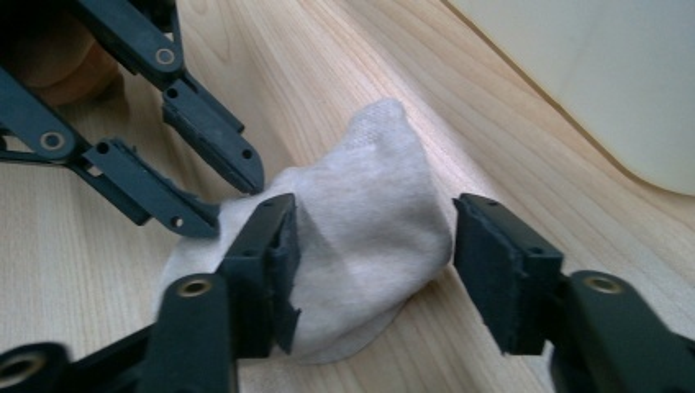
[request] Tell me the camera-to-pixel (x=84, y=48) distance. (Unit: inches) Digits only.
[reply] 5.2
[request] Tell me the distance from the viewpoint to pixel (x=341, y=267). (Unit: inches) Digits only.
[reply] 3.4
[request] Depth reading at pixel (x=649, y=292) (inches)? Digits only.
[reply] 4.1
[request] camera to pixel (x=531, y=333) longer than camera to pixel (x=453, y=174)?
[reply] no
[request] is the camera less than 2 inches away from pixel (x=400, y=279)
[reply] no
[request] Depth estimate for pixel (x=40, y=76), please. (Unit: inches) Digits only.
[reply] 4.9
